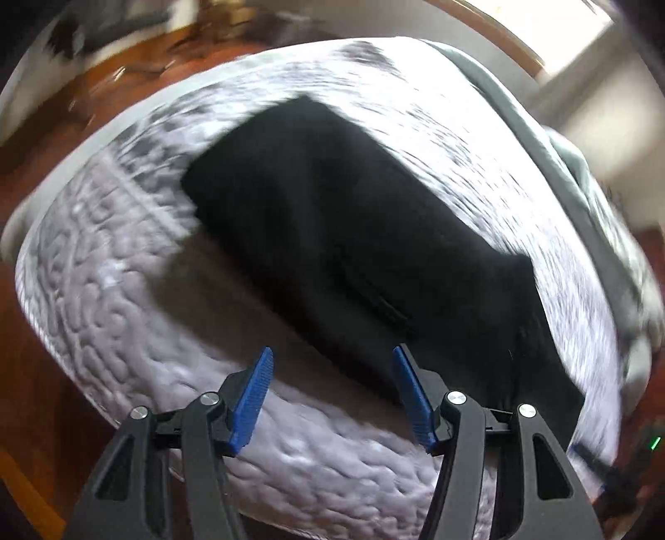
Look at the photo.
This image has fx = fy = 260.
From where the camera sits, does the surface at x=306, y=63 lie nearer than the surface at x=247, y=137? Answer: No.
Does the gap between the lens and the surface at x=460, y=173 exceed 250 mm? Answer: Yes.
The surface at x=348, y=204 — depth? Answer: 164 mm.
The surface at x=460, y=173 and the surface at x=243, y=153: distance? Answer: 324 mm.
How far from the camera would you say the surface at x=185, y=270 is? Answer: 150 mm.
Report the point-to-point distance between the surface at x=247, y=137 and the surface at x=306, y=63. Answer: 337 mm.
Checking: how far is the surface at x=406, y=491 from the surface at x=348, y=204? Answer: 221 mm.
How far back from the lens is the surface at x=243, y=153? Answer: 134 mm.
